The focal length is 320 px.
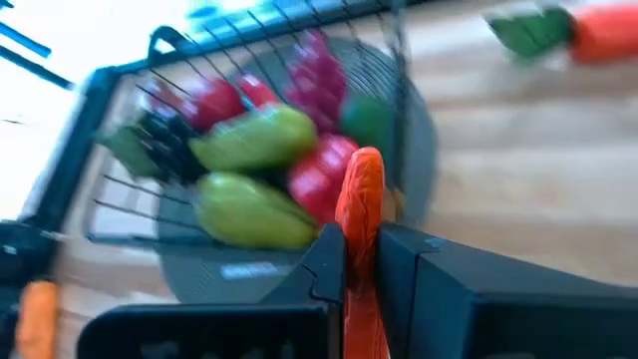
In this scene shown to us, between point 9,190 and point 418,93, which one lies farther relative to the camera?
point 9,190

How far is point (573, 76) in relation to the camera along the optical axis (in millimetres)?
280

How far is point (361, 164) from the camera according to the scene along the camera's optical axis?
96 millimetres

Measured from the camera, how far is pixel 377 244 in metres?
0.08

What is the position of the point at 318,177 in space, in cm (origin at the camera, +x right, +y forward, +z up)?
(-0.5, 23.7, 0.3)

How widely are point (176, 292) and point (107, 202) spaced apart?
0.751ft

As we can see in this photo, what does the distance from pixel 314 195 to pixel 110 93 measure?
1.891 feet

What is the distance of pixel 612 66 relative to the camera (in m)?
0.27

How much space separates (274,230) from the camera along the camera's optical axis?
0.847 ft

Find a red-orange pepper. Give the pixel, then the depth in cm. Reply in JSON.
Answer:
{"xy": [360, 234], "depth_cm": 9.3}

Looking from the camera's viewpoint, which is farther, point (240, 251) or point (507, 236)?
point (240, 251)

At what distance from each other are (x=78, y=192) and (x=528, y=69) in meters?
0.67

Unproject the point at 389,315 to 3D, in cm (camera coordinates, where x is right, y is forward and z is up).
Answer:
(1.5, 7.3, -3.1)

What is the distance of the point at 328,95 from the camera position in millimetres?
296

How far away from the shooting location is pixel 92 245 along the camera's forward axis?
18.92 inches

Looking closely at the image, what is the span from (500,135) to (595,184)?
0.08m

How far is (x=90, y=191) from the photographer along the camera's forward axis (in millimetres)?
533

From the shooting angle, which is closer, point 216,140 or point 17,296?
point 216,140
